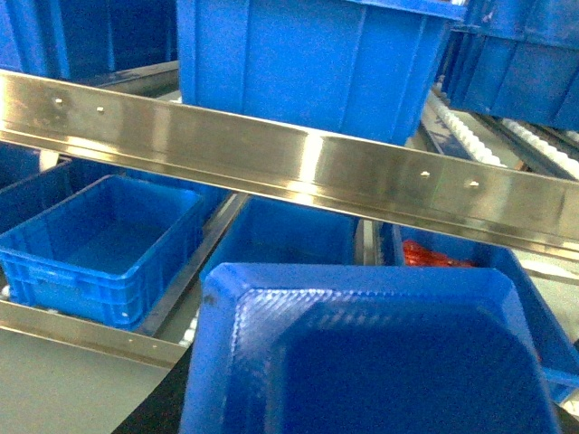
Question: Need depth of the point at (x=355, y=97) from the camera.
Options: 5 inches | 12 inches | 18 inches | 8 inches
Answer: 18 inches

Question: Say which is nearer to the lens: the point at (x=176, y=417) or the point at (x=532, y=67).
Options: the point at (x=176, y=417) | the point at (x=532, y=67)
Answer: the point at (x=176, y=417)

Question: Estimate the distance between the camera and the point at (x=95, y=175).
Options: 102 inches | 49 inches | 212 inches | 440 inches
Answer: 49 inches

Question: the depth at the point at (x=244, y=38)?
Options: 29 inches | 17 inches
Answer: 17 inches

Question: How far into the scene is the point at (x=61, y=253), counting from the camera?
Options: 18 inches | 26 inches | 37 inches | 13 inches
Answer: 37 inches

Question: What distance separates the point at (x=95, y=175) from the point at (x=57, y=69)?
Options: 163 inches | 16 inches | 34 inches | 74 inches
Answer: 34 inches

